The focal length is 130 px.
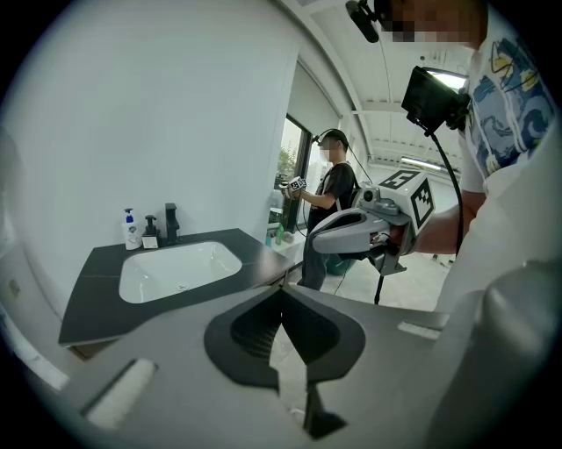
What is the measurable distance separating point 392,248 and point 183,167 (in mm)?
777

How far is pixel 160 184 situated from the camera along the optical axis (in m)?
0.46

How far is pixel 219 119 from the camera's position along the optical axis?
552 millimetres

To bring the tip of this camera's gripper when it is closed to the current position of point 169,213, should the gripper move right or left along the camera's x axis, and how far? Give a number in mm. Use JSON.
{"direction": "left", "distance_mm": 490}

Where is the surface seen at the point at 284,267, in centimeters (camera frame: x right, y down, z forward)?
(1.0, 18.5, 52.2)

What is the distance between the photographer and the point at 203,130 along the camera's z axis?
51.8cm

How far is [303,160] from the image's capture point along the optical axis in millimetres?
1582

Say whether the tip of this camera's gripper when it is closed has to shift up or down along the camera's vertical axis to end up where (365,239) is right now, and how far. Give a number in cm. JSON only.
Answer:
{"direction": "up", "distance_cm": 3.3}

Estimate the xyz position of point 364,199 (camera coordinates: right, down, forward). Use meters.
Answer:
(0.144, -0.040, 0.205)

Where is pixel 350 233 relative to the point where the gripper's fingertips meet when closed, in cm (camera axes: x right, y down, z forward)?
(7.2, -4.0, 3.3)

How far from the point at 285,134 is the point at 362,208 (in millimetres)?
1437

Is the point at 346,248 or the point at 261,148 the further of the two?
the point at 261,148

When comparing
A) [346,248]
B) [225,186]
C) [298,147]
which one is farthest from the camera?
[298,147]

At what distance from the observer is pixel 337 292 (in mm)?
1453

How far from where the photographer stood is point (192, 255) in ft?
1.83

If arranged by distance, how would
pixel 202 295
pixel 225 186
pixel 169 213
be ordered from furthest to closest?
pixel 225 186 > pixel 169 213 > pixel 202 295

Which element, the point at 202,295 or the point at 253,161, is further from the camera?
the point at 253,161

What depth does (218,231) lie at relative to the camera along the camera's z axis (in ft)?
2.48

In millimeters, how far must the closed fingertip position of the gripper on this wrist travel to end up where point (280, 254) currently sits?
520

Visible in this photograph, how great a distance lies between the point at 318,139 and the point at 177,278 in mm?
1223

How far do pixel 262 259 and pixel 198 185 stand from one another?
1.605 feet

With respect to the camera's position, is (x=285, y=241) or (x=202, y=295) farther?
(x=285, y=241)

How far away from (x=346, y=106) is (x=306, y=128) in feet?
3.59

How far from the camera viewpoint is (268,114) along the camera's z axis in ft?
2.46

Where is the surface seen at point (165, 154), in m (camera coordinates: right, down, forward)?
(-0.514, -0.302, 0.435)

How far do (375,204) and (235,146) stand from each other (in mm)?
764

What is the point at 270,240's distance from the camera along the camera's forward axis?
1.41 meters
